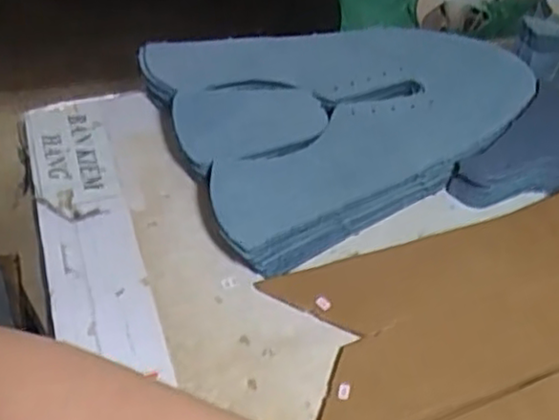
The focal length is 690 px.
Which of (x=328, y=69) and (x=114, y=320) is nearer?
(x=114, y=320)

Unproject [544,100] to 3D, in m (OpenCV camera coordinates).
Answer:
(0.205, -0.085, 0.528)

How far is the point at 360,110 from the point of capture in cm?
50.5

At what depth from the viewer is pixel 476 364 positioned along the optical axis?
37.8 centimetres

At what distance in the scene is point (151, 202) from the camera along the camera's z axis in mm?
459

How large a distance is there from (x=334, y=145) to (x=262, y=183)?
0.211ft

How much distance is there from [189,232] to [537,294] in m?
0.220

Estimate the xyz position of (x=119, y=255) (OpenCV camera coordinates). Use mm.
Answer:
(-99, 28, 427)

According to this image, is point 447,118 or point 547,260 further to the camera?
point 447,118

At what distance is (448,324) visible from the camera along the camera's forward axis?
397 millimetres

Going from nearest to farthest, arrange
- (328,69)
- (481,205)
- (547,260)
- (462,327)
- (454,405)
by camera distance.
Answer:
(454,405) → (462,327) → (547,260) → (481,205) → (328,69)

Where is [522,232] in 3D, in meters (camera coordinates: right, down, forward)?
(0.162, 0.015, 0.457)

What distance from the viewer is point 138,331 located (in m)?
0.389

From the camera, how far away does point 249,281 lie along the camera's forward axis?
422 mm

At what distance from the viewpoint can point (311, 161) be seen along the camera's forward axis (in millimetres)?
464

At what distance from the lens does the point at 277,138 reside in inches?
18.76

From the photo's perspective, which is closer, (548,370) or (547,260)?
(548,370)

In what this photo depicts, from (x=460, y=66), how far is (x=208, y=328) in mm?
315

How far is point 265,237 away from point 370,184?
0.083 metres

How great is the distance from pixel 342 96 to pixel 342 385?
24.1 cm

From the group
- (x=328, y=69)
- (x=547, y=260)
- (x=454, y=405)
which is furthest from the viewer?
(x=328, y=69)

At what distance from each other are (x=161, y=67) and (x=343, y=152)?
158mm

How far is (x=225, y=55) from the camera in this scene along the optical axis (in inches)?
21.14
